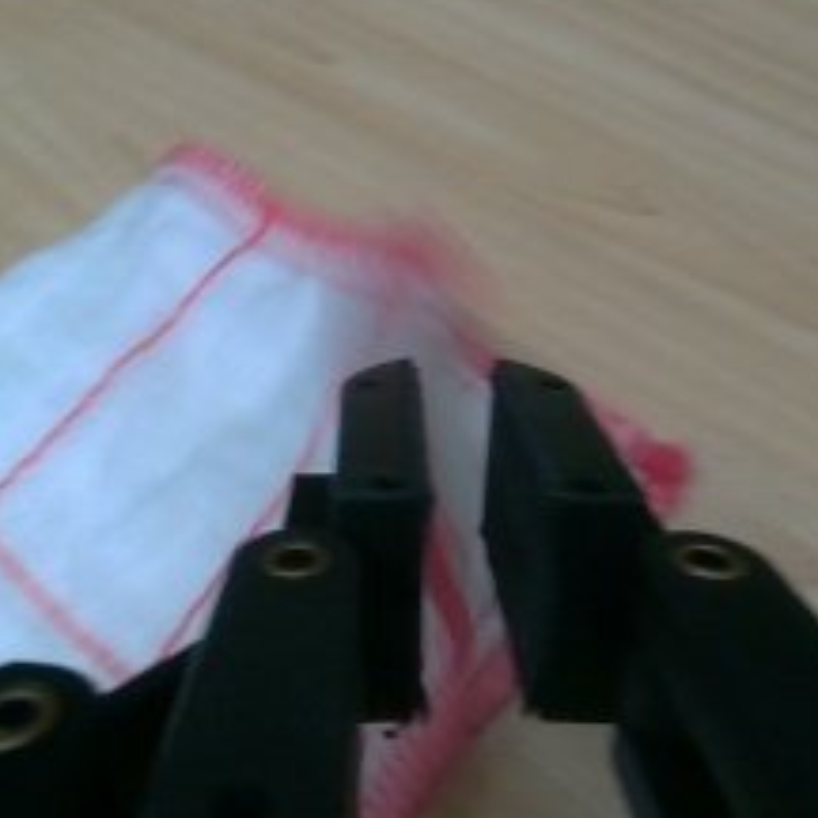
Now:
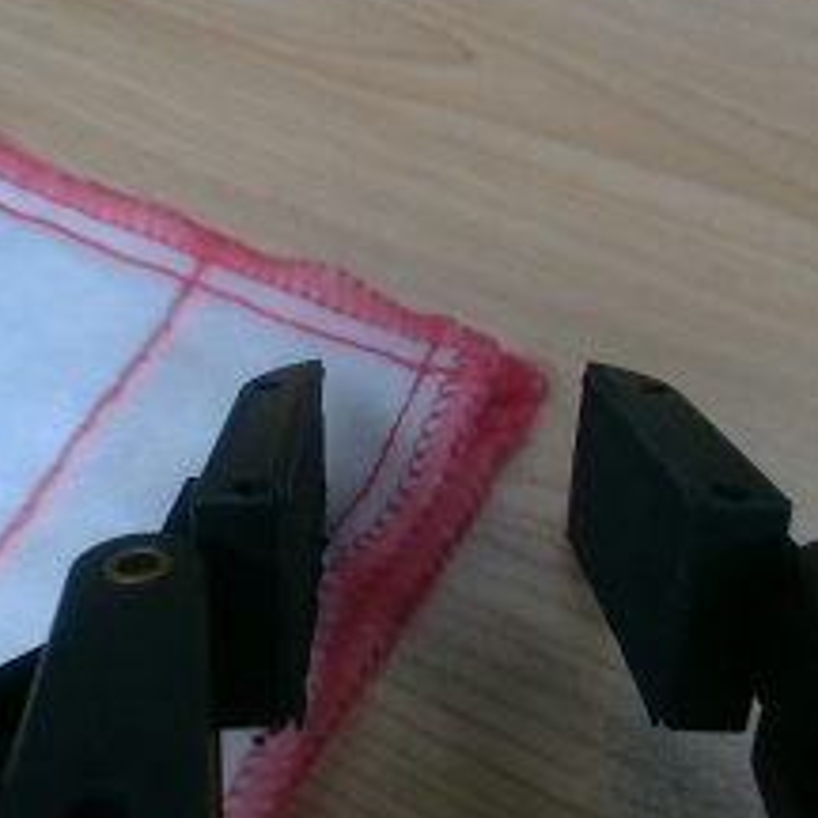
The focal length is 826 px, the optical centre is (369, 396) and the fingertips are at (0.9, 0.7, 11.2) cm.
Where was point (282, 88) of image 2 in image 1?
[506, 213]
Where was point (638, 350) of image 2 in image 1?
[764, 458]
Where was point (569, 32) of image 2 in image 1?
[737, 202]
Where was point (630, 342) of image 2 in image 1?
[759, 451]
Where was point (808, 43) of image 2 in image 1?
out of view
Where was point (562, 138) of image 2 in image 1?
[723, 286]
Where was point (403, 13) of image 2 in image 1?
[605, 168]
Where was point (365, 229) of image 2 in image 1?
[566, 335]
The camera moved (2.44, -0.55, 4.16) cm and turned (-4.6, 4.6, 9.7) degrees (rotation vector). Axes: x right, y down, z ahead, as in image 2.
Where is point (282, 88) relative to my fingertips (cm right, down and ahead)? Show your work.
In image 1: (506, 213)
Lens distortion: small
With the camera's turn undone = (506, 213) rotated by (4.6, -4.6, -9.7) degrees = (402, 129)
Disparity in x = 402 - 282 = 120 px
Pixels from centre = 402 - 369 = 33 px
Depth = (focal length × move right - pixels from centre × move ahead) / disparity = (826 × 2.44 - 33 × 4.16) / 120 = (2015.44 - 137.28) / 120 = 1878.16 / 120 = 15.7 cm
Right of the camera = (x - centre x) × depth / focal length = (282 - 369) × 15.7 / 826 = -1.7 cm
Down from the camera = (y - centre y) × depth / focal length = (88 - 396) × 15.7 / 826 = -5.9 cm
Offset = (right, down, depth) - fingertips = (-1.7, -5.9, 15.7) - (0.9, 0.7, 11.2) = (-2.6, -6.6, 4.5) cm
Between the fingers? no
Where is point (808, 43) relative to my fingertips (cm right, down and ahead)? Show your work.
In image 1: out of view, so can't triangulate
Depth ≈ 15.3 cm
Right of the camera = (x - centre x) × depth / focal length = (808 - 369) × 15.3 / 826 = 8.1 cm
Down from the camera = (y - centre y) × depth / focal length = (43 - 396) × 15.3 / 826 = -6.5 cm
Offset = (right, down, depth) - fingertips = (8.1, -6.5, 15.3) - (0.9, 0.7, 11.2) = (7.2, -7.2, 4.1) cm
Between the fingers? no
